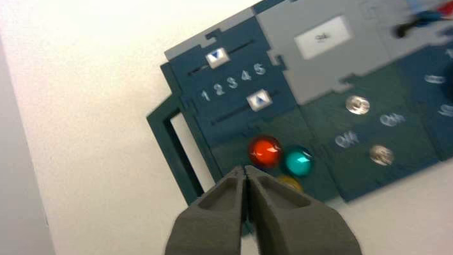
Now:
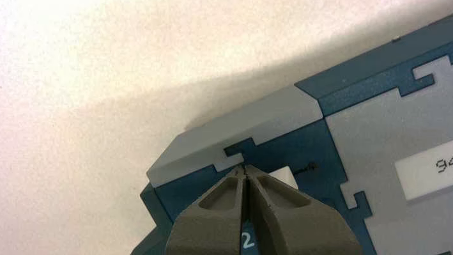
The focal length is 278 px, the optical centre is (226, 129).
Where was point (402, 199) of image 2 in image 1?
[301, 59]
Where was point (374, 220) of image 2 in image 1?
[288, 72]
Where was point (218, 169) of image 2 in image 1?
[202, 47]
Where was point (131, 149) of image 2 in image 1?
[152, 80]
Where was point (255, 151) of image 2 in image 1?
[222, 35]
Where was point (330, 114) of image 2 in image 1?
[257, 13]
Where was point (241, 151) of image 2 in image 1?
[214, 36]
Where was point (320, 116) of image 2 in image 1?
[253, 14]
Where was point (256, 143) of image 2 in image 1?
[222, 31]
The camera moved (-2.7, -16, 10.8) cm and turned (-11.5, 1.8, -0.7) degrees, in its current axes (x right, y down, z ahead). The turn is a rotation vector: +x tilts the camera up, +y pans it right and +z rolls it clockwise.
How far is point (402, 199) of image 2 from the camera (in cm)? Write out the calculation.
Same point in image 1: (301, 59)
Lens distortion: small
Corrected for the turn = (301, 59) rotated by (11.5, -1.8, 0.7) degrees = (298, -3)
Disparity in y = -3 − 199 = -202 px
Pixels from centre = -3 − 129 = -132 px
Depth = (focal length × move down − pixels from centre × move ahead) / disparity = (278 × (-16) − (-132) × 10.8) / (-202) = (-4448 − (-1425.6)) / (-202) = -3022.4 / (-202) = 15.0 cm
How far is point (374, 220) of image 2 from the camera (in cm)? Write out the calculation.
Same point in image 1: (288, 72)
Lens distortion: small
Corrected for the turn = (288, 72) rotated by (11.5, -1.8, 0.7) degrees = (284, 12)
Disparity in y = 12 − 220 = -208 px
Pixels from centre = 12 − 129 = -117 px
Depth = (focal length × move down − pixels from centre × move ahead) / disparity = (278 × (-16) − (-117) × 10.8) / (-208) = (-4448 − (-1263.6)) / (-208) = -3184.4 / (-208) = 15.3 cm
